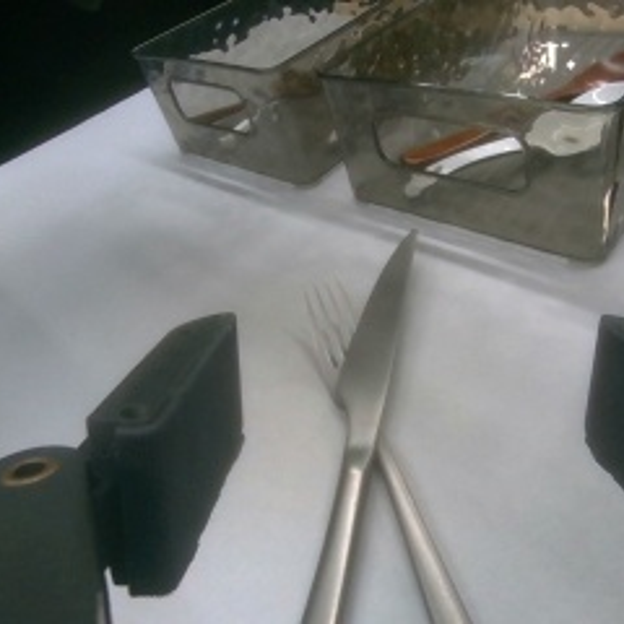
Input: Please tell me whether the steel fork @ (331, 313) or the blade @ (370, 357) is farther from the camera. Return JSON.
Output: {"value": "steel fork"}
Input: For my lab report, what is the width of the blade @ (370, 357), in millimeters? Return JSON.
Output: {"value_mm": 18}
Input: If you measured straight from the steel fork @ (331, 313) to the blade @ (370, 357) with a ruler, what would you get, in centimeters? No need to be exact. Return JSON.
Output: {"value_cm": 5}
